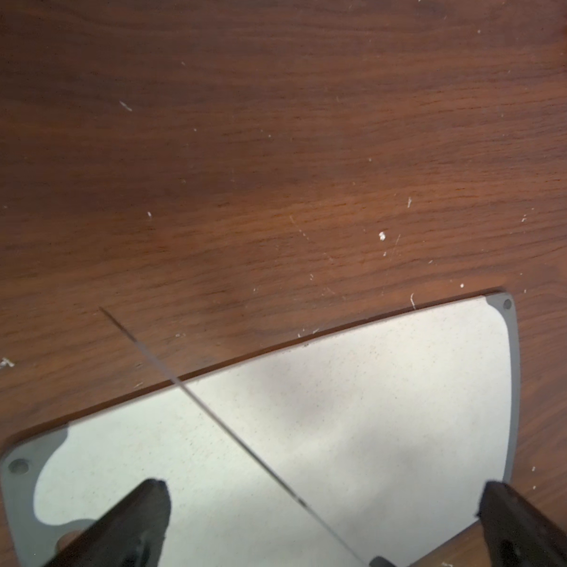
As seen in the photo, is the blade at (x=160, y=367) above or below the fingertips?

above

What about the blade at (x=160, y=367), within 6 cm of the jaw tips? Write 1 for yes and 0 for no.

0

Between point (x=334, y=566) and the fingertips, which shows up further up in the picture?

the fingertips

